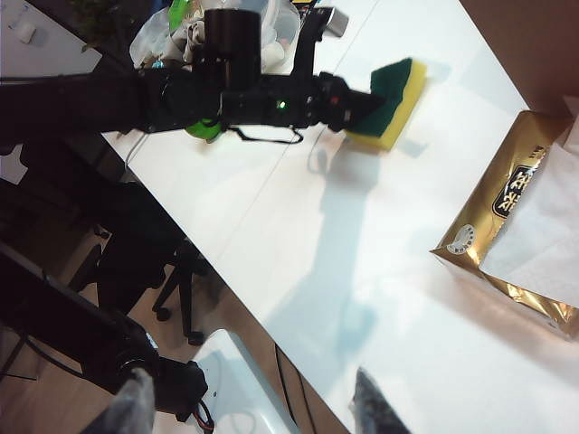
**Question:** Robot, how far are your fingertips from the sponge at (399, 81)? Roughly is fine.
**Answer:** Roughly 449 mm

